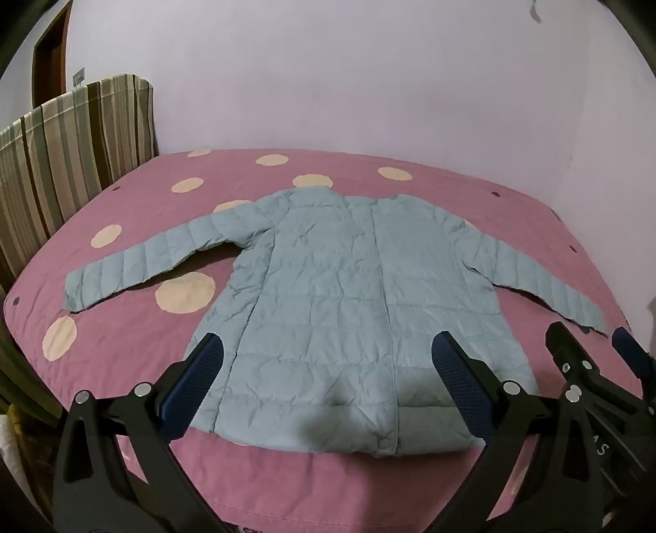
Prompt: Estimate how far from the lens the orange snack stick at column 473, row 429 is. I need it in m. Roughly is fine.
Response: not visible

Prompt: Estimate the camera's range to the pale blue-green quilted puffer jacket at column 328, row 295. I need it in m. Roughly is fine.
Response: 0.35m

